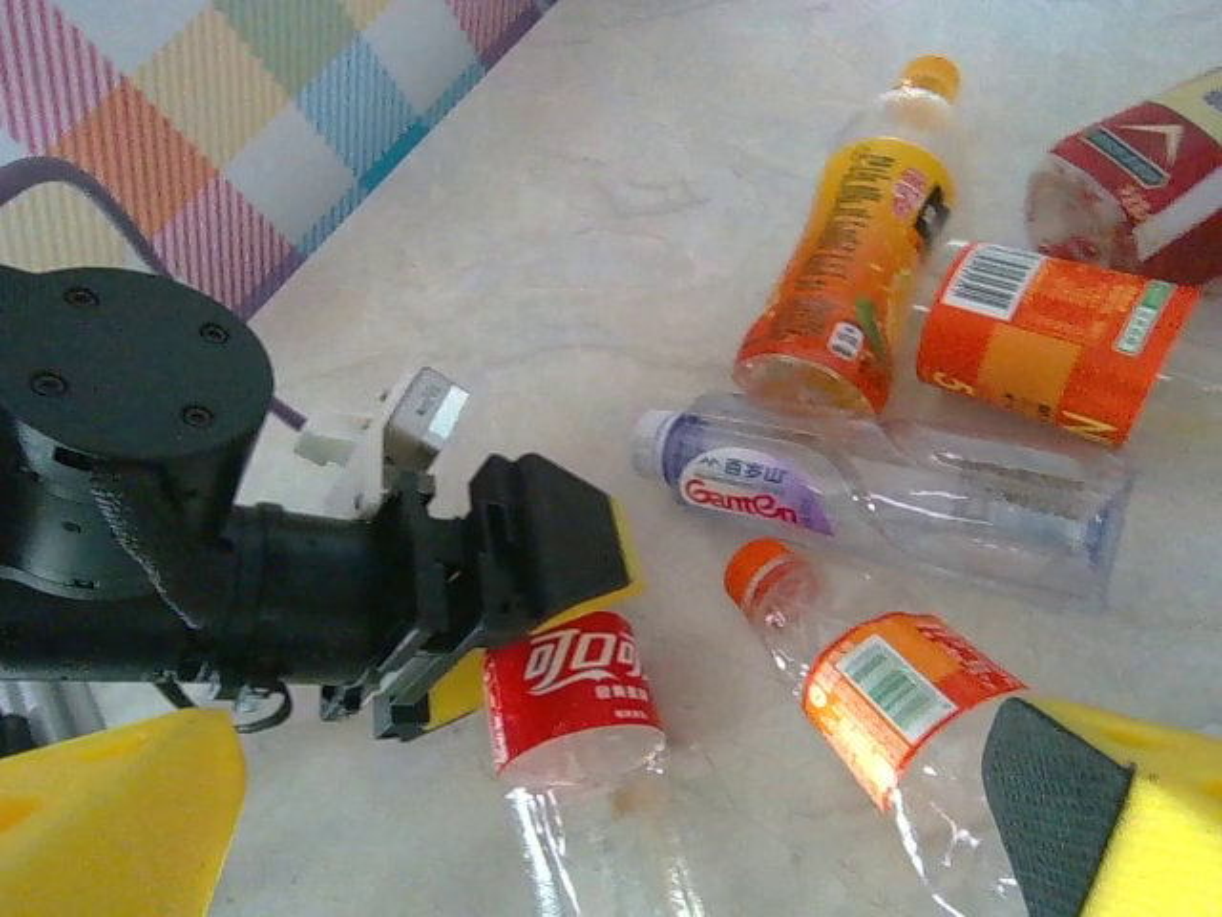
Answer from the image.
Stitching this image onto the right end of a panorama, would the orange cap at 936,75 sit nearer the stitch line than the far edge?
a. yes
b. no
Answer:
b.
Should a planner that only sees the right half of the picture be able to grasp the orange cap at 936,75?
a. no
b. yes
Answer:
b.
